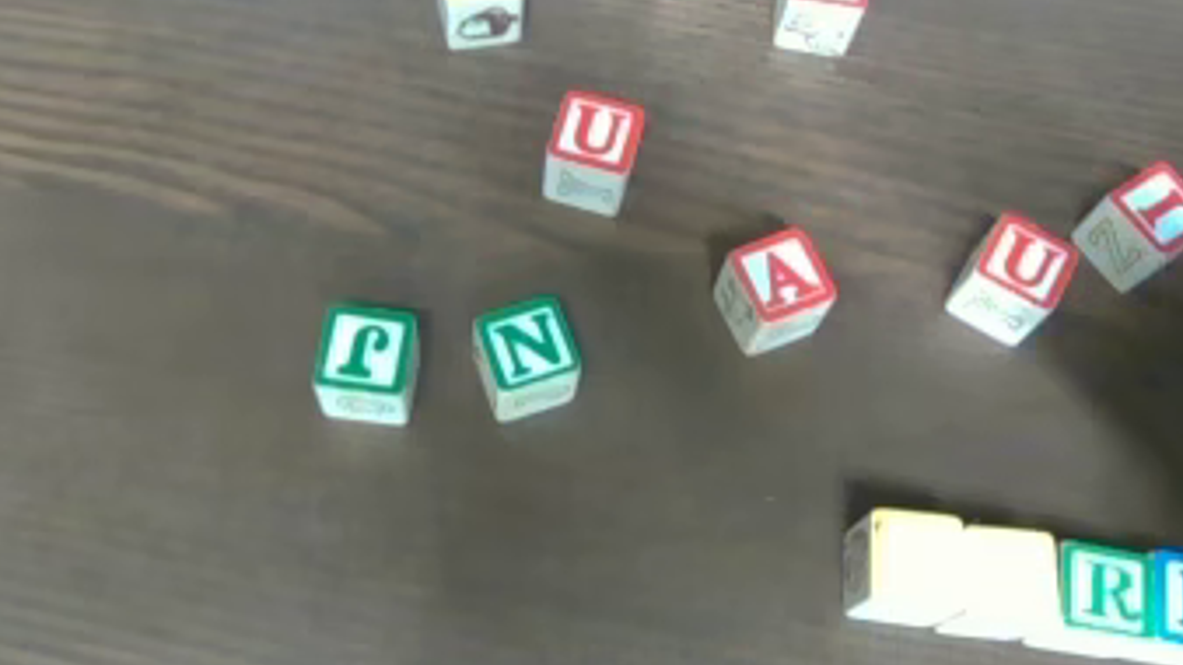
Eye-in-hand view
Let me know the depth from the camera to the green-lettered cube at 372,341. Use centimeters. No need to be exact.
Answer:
~38 centimeters
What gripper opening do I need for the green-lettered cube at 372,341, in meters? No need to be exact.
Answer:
~0.03 meters
